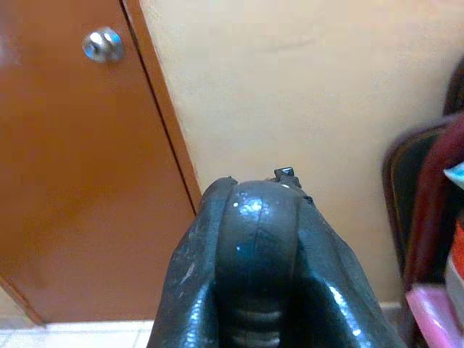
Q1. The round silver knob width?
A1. 7.3 centimeters.

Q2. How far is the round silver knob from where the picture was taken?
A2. 55.3 centimeters.

